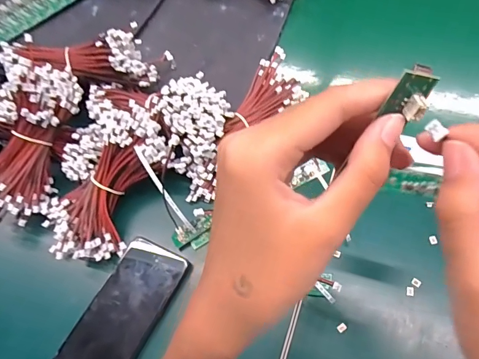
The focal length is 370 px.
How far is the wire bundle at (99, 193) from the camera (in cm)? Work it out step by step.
Edges: (141, 106), (74, 258)
True span ≈ 18.4 cm
Span in the image = sqrt((141 - 74)^2 + (258 - 106)^2) = 166 px
Depth = focal length * true span / span in the image = 370 * 18.4 / 166 = 41.0 cm
